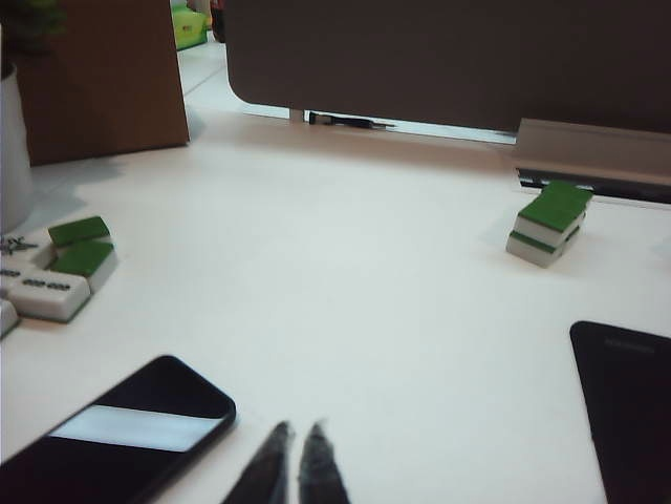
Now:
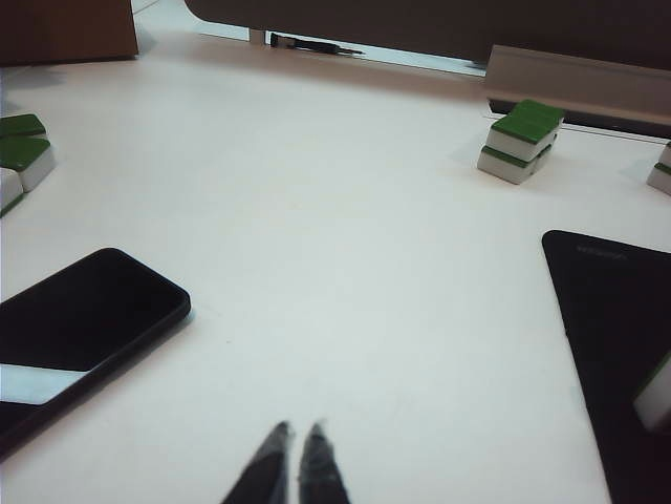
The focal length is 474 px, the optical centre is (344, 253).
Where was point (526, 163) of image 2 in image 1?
[554, 248]
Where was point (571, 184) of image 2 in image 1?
[601, 265]
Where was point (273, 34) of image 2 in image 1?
[311, 112]
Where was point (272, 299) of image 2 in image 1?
[309, 403]
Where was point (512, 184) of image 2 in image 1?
[540, 267]
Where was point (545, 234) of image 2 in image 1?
[573, 325]
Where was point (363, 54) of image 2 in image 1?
[396, 127]
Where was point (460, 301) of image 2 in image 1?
[488, 404]
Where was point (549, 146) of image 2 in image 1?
[578, 228]
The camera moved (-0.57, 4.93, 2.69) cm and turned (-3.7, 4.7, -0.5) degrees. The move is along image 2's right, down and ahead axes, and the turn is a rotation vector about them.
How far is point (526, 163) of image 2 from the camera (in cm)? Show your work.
Match in image 1: (554, 248)
Lens distortion: small
Corrected for the turn = (554, 248) rotated by (3.7, -4.7, 0.5) degrees = (510, 220)
Disparity in y = 220 - 163 = 57 px
Pixels from centre = 220 - 253 = -33 px
Depth = (focal length * move down - pixels from centre * move ahead) / disparity = (474 * 4.93 - (-33) * 2.69) / 57 = (2336.82 - (-88.77)) / 57 = 2425.59 / 57 = 42.6 cm
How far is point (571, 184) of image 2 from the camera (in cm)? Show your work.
Match in image 1: (601, 265)
Lens distortion: small
Corrected for the turn = (601, 265) rotated by (3.7, -4.7, 0.5) degrees = (553, 236)
Disparity in y = 236 - 184 = 52 px
Pixels from centre = 236 - 253 = -17 px
Depth = (focal length * move down - pixels from centre * move ahead) / disparity = (474 * 4.93 - (-17) * 2.69) / 52 = (2336.82 - (-45.73)) / 52 = 2382.55 / 52 = 45.8 cm
